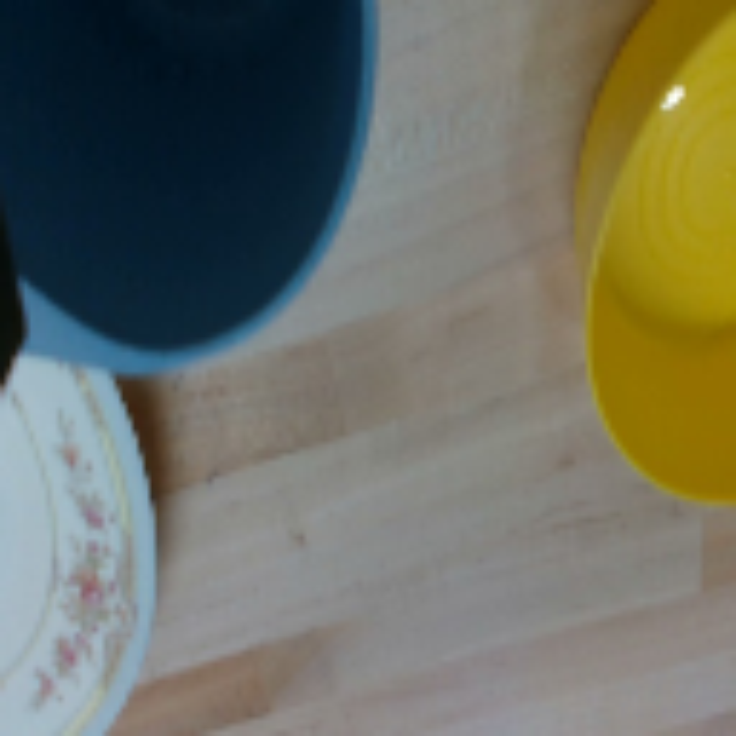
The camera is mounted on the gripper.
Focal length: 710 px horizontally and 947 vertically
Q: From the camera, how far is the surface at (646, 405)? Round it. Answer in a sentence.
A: From the lens, the surface at (646, 405) is about 23 centimetres away.
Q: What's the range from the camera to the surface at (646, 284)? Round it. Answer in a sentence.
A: Measured from the camera, the surface at (646, 284) is 24 centimetres away.
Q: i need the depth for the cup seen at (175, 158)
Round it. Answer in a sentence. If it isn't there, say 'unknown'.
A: The estimated depth of the cup seen at (175, 158) from the camera is 15 centimetres.
